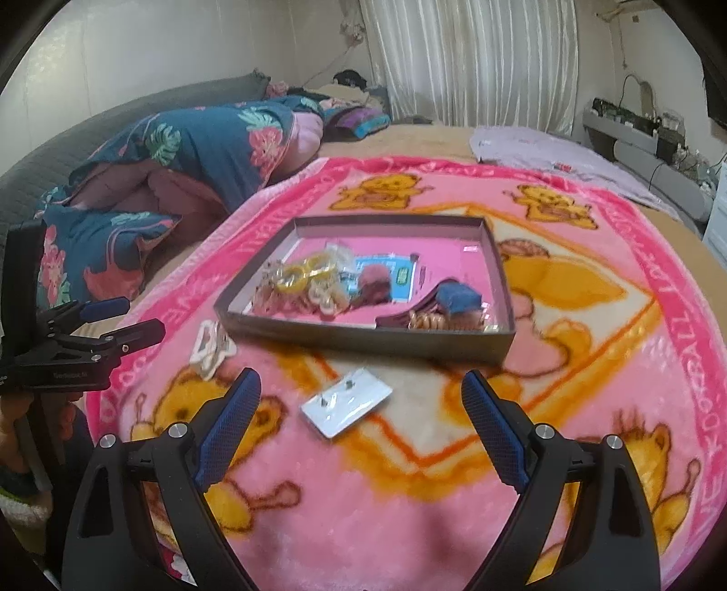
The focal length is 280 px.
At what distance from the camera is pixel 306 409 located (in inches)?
7.97

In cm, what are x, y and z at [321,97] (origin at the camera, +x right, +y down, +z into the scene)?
(-30.2, -156.3, 174.6)

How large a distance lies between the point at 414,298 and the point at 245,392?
0.763ft

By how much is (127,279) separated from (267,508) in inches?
19.87

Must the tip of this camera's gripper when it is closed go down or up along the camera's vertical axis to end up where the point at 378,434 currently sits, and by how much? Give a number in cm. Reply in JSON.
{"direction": "down", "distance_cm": 6.5}

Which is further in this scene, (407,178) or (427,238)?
(407,178)

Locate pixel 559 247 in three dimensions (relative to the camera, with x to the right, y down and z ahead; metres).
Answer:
(0.308, -0.079, 0.348)

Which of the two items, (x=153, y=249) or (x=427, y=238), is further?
(x=153, y=249)

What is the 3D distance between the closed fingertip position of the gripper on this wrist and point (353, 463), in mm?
93

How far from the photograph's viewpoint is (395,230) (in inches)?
16.18

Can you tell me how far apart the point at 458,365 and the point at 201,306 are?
33.9cm

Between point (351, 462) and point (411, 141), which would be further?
point (411, 141)

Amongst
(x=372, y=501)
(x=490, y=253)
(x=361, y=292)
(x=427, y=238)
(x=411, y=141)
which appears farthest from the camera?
(x=411, y=141)

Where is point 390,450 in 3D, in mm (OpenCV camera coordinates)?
(21, 109, 179)

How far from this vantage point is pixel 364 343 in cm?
24.2

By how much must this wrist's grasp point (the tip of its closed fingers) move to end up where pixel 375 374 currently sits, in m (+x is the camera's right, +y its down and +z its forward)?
(0.011, 0.030, 0.108)

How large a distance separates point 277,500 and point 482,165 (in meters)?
0.78

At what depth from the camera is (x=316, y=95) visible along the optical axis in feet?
5.72

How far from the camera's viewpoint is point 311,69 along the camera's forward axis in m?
2.05

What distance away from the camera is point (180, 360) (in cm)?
27.1

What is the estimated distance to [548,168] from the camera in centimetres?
62.5

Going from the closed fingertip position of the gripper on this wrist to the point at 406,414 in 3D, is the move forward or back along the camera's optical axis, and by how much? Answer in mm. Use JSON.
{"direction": "forward", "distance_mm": 73}

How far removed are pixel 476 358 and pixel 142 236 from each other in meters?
0.59

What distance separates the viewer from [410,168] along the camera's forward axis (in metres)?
0.66

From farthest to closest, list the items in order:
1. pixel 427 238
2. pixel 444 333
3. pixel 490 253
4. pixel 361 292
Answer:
pixel 427 238 → pixel 490 253 → pixel 361 292 → pixel 444 333

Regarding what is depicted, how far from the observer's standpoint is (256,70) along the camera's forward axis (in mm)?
1525

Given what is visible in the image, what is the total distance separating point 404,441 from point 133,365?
0.35 meters
